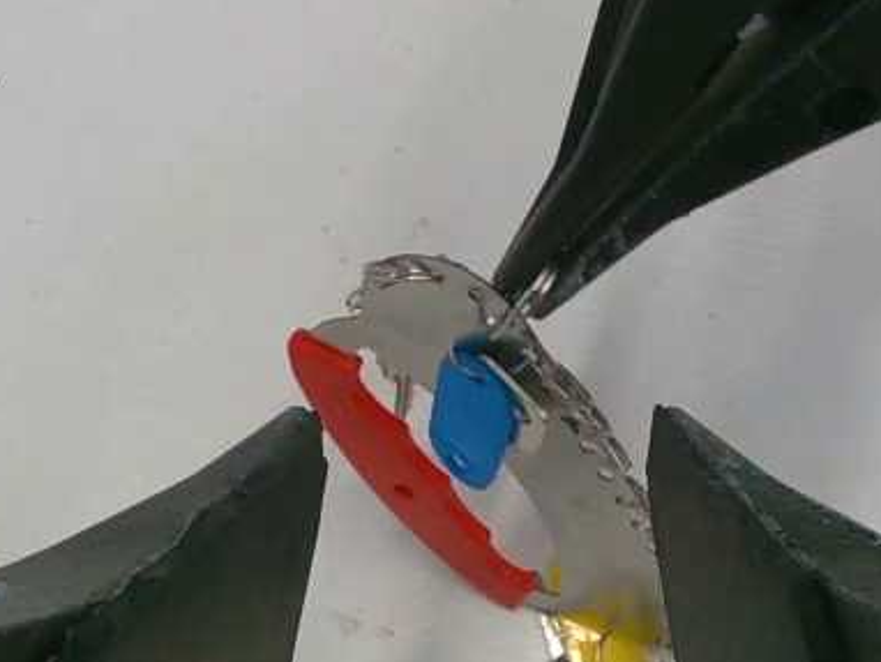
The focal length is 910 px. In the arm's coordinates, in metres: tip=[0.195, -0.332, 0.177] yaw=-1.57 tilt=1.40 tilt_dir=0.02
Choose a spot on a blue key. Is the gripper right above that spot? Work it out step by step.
Blue key: at (473, 414)
Where the gripper would land: (546, 622)
Offset right in the image ≈ -0.010 m
Offset up in the image ≈ 0.027 m
Image right, in the arm's axes = (cos(yaw), sin(yaw)) = (cos(-1.57), sin(-1.57)) = (0.001, -1.000)
Image up, in the arm's axes = (-sin(yaw), cos(yaw)) = (1.000, 0.001)
Move = offset right × image right + offset up × image up = -0.010 × (0.001, -1.000) + 0.027 × (1.000, 0.001) = (0.027, 0.010) m
Goal = tip + move = (0.195, -0.332) + (0.027, 0.010) = (0.222, -0.322) m
Length of the move = √(0.027² + 0.010²) = 0.029 m
Lined up (within 0.02 m)? 0.029 ≥ 0.02, so no
